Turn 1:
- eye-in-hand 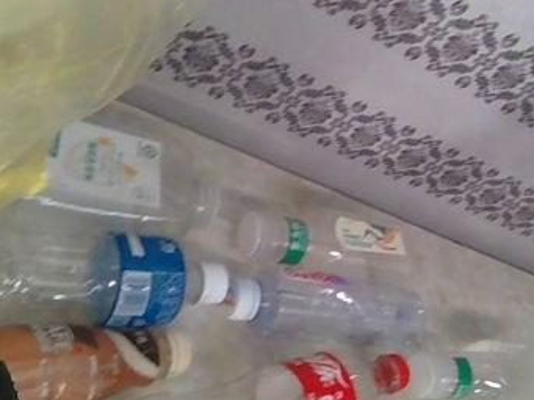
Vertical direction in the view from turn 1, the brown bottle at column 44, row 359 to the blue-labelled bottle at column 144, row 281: up.
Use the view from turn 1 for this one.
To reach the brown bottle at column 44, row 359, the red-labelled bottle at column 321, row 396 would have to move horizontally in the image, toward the left.
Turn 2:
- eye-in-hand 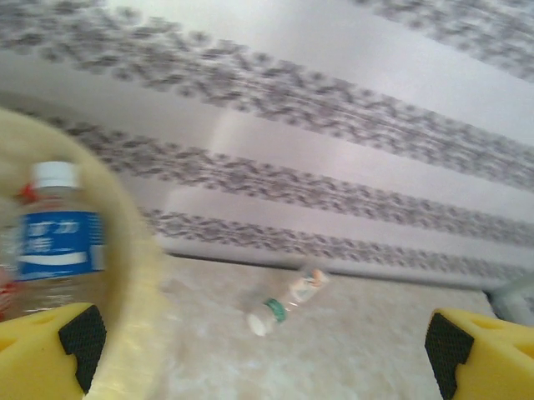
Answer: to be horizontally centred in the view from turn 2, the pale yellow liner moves right.
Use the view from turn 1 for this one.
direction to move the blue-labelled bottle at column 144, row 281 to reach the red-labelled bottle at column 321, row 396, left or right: right
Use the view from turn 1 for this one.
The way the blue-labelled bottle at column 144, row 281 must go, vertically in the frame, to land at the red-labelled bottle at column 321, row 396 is down.
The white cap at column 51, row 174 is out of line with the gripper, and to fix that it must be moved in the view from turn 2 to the right.
